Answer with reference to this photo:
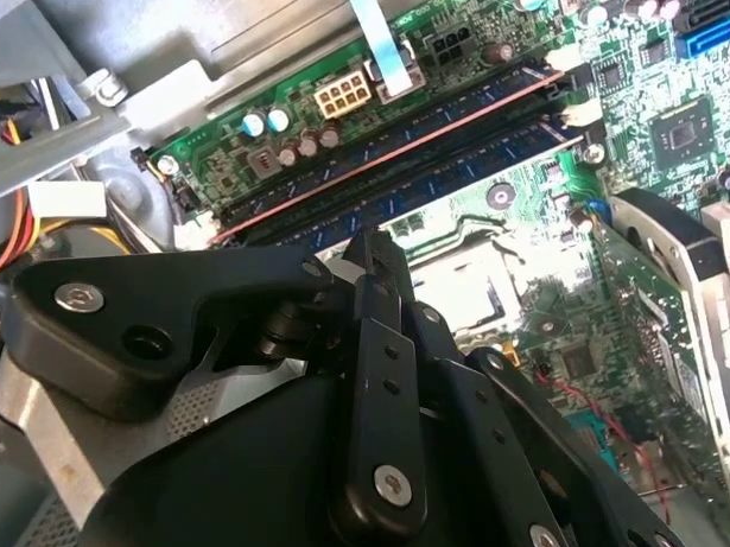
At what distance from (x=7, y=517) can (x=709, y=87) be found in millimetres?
314

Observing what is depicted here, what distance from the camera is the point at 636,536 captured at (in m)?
0.078

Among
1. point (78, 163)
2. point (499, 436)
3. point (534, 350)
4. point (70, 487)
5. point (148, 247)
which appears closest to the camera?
point (70, 487)

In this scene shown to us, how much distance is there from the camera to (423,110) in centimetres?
17.7

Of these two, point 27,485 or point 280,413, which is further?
point 27,485

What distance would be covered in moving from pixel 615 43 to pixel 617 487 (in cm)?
15.3

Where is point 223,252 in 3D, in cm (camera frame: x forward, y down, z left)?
(9.8, -0.4, 3.0)

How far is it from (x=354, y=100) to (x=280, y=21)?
0.046 meters

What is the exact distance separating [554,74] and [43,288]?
5.85 inches

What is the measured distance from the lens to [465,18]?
164 mm

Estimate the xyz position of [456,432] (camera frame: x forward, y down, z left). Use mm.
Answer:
(83, 28, -16)

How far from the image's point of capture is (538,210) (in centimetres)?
20.1

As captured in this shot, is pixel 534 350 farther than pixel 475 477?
Yes

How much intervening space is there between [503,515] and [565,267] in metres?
0.171

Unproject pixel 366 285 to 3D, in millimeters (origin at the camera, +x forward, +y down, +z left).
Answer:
(115, 3, 0)

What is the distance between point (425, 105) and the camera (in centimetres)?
17.8

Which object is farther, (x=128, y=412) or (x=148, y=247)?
(x=148, y=247)

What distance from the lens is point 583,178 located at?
0.194 meters

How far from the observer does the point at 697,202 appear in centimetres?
19.9

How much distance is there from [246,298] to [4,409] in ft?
0.137

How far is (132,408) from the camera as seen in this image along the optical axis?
6.5 cm

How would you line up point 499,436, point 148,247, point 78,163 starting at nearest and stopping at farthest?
1. point 499,436
2. point 78,163
3. point 148,247

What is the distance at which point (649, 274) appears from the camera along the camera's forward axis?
0.157 metres
